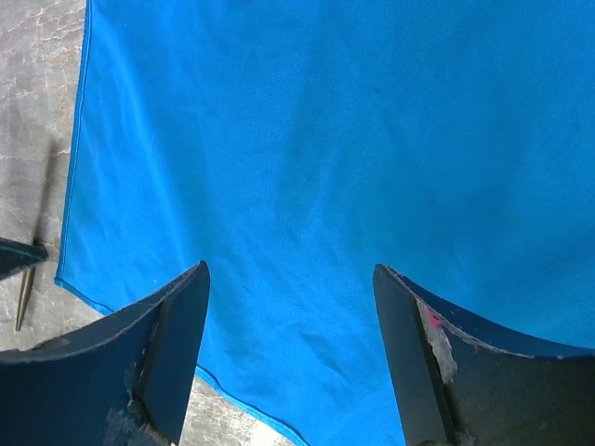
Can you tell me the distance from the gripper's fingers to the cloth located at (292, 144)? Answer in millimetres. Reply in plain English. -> From the end effector fingertips to the cloth it is 104 mm.
